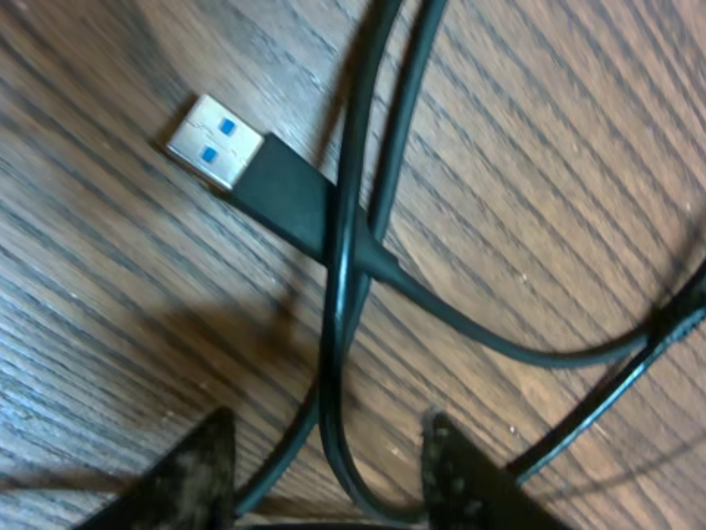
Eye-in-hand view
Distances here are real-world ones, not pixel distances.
need distance the point at 115,114 to the point at 647,361 Answer: Looks like 6.1 inches.
Where along the depth axis is the point at 449,321, counting from the camera? Answer: It's about 4.7 inches away.
The point at 550,299 further away than the point at 339,170? Return a boolean. Answer: True
